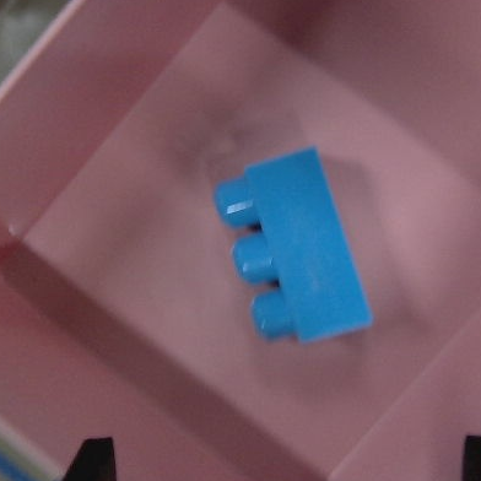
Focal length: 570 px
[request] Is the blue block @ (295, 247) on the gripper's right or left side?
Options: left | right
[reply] right
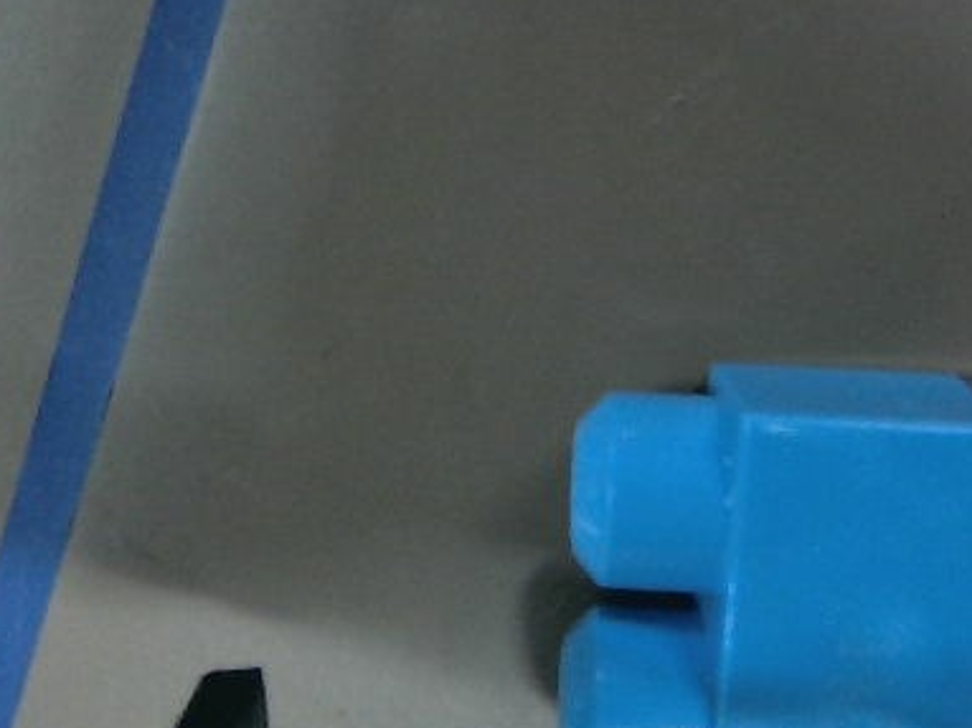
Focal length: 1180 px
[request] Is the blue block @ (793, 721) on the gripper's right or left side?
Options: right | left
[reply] right
